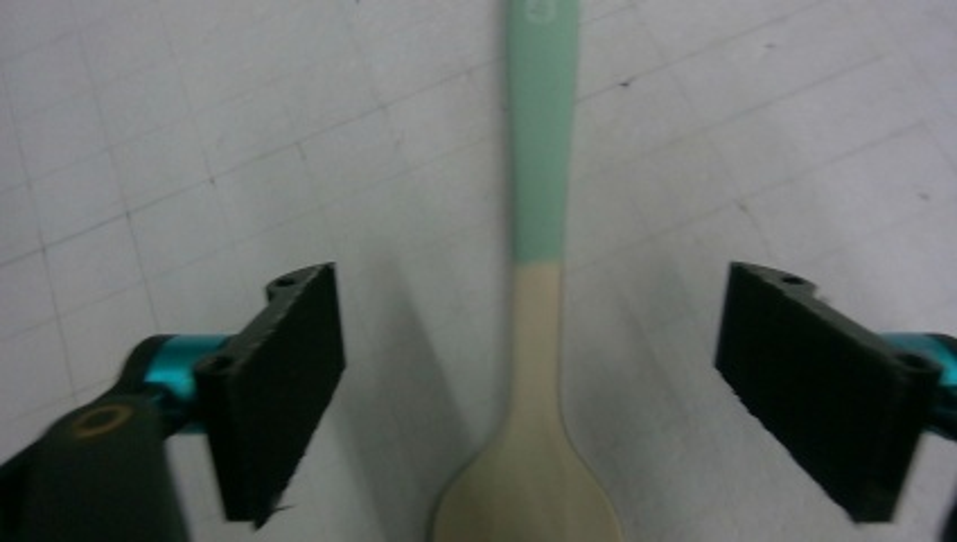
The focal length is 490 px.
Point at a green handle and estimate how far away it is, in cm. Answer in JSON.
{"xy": [536, 238], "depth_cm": 11.5}
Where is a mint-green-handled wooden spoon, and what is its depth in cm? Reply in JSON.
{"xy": [527, 495], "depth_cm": 10.4}
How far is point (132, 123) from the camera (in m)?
0.130
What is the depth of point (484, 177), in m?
0.119
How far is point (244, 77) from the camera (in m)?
0.130
